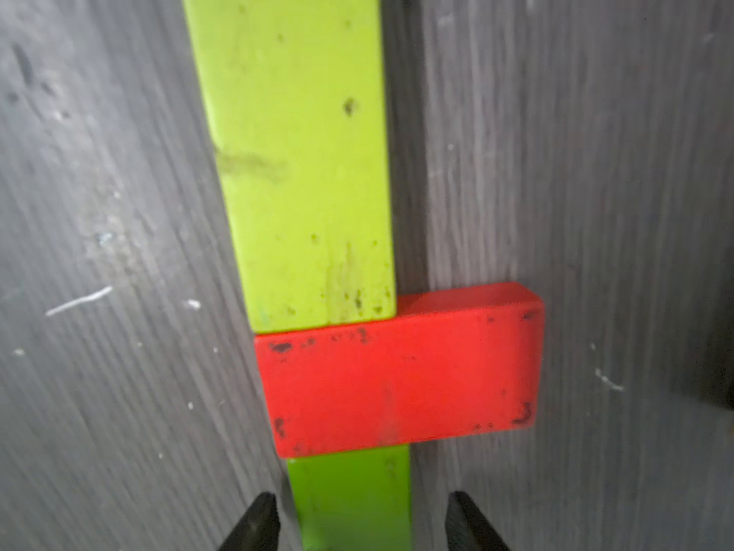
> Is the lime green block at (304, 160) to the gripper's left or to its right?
left
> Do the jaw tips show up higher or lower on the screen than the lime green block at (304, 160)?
lower
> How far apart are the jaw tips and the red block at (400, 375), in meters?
roughly 0.043 meters
